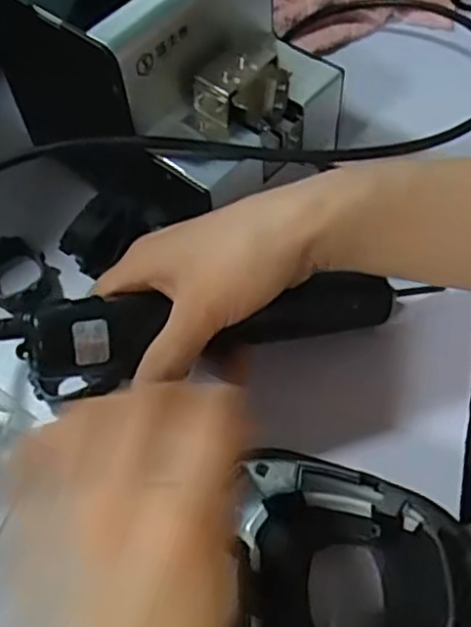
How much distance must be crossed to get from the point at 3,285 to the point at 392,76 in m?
0.332

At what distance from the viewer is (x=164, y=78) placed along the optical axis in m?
0.397

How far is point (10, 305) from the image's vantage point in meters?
0.432

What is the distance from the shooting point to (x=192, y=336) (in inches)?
13.11

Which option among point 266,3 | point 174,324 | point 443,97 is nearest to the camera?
point 174,324

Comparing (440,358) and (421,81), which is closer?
(440,358)

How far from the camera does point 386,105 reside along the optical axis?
1.701 feet

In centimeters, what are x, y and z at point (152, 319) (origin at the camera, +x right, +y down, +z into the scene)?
(-4.1, 0.3, 34.7)

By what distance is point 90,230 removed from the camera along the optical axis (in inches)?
17.01

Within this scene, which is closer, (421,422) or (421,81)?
(421,422)

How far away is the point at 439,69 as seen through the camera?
0.537m

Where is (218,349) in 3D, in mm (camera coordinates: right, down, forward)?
(-9, 19, 374)

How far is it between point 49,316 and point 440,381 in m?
0.216

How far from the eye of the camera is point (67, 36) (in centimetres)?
35.6

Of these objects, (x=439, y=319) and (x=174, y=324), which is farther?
(x=439, y=319)

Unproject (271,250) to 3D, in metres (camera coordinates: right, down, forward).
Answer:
(0.017, -0.029, 0.325)

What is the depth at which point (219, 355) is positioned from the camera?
1.230 feet

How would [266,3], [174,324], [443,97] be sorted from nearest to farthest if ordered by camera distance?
[174,324]
[266,3]
[443,97]

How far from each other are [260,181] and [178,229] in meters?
0.084

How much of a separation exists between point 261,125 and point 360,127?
0.131 m

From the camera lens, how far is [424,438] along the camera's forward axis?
0.381 m

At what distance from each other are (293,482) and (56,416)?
144 millimetres
